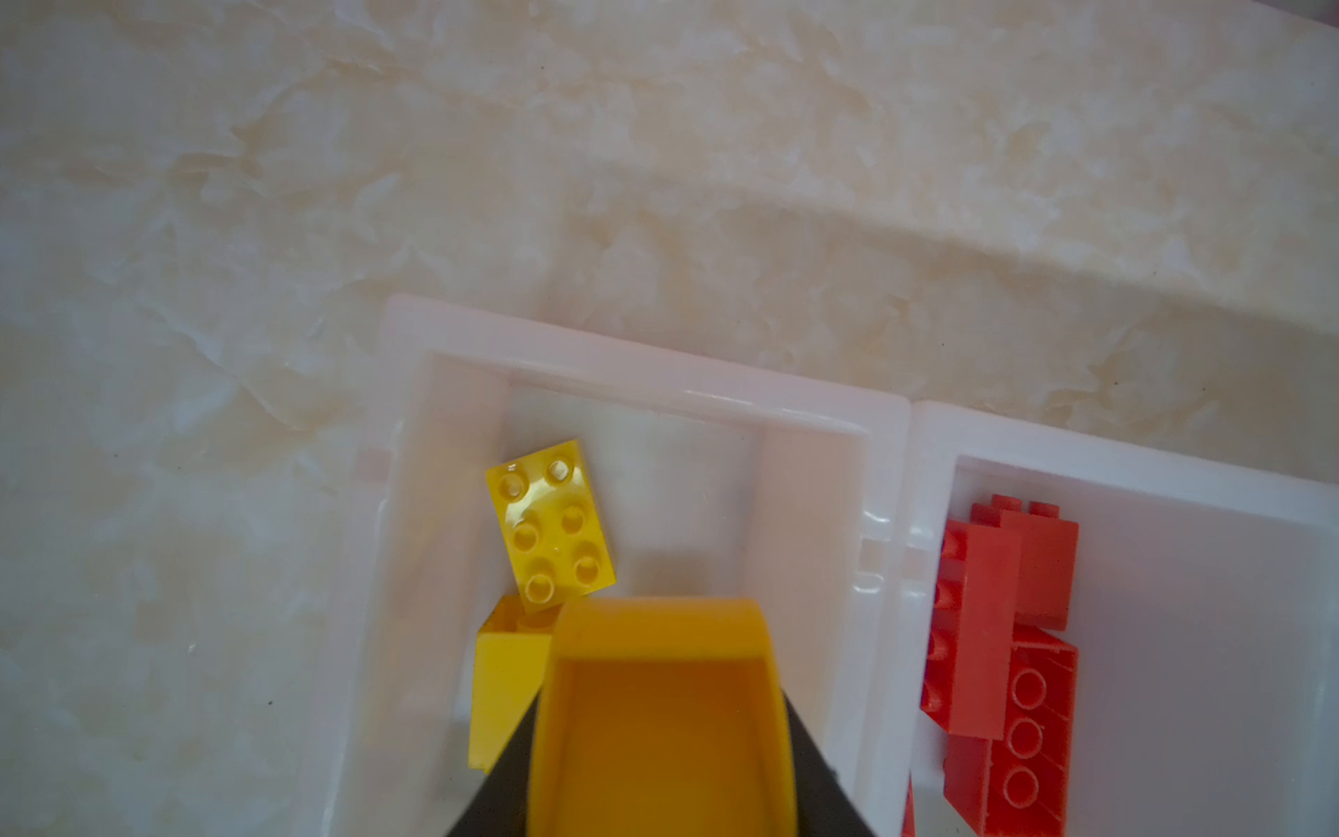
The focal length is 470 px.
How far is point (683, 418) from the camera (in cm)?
18.2
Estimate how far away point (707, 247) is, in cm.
18.6
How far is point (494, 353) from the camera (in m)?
0.10
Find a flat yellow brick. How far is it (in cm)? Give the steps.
Position in the image: (551, 529)
Endpoints: (504, 540), (597, 514)
Size in pixels = √((597 - 504)² + (540 - 514)²) = 97 px
Actual size ≈ 3.2 cm
Depth = focal length × actual size / size in pixels = 470 × 3.2 / 97 = 15.5 cm
